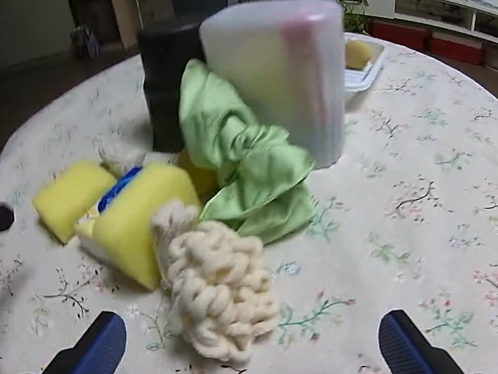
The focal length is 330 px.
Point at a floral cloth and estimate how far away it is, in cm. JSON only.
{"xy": [440, 219], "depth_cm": 21.4}
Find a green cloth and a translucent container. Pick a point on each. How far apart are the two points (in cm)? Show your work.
Green cloth: pixel (263, 199), depth ≈ 19.1 cm
Translucent container: pixel (281, 53), depth ≈ 20.2 cm
Difference across the image ≈ 10.1 cm
Depth difference = 20.2 - 19.1 = 1.1 cm
Total distance = sqrt(difference across the image^2 + depth difference^2) = sqrt(10.1^2 + 1.1^2) = 10.2 cm
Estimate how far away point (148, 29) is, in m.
0.242
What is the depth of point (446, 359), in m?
0.077
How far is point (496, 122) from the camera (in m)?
0.299
